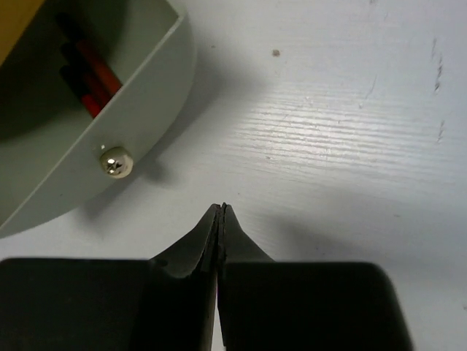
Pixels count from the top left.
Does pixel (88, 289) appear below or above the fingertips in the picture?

below

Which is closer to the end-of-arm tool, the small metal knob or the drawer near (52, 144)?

small metal knob

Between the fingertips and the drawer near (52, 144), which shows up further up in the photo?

the drawer near (52, 144)

